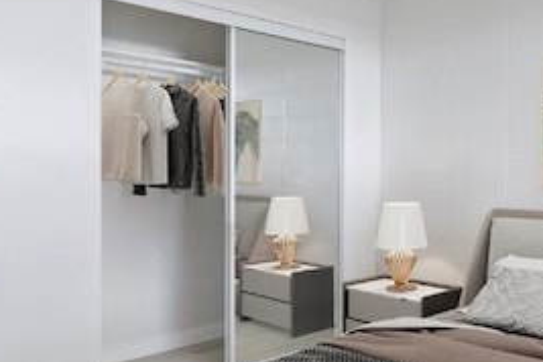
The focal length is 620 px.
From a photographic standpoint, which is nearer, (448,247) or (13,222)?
(13,222)

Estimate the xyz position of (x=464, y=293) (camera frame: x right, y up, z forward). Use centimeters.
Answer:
(113, -66, 361)

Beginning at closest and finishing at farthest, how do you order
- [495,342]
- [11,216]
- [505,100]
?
[495,342] < [11,216] < [505,100]

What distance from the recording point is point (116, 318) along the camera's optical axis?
4009mm

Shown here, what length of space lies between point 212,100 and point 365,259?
1581 mm

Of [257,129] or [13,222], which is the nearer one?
[13,222]

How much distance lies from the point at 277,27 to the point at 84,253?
72.8 inches

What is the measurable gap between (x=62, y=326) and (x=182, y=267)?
138 centimetres

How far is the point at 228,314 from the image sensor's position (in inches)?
150

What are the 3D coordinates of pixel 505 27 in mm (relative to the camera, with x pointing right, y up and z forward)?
(1440, 943, 3767)

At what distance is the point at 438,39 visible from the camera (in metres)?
4.16

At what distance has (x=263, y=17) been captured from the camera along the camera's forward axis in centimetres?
385

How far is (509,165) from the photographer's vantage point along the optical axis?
374 centimetres

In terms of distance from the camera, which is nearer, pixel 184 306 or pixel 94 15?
pixel 94 15

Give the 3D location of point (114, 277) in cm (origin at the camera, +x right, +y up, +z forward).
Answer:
(-99, -61, 401)

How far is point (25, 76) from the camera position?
9.48 ft

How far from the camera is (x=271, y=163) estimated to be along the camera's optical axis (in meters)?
3.91

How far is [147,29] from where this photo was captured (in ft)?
13.1

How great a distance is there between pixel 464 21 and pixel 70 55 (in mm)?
2457

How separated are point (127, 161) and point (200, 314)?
1302 mm

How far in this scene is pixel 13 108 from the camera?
2.85m

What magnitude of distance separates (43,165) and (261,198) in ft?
4.53

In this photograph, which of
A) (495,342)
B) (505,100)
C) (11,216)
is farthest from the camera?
(505,100)
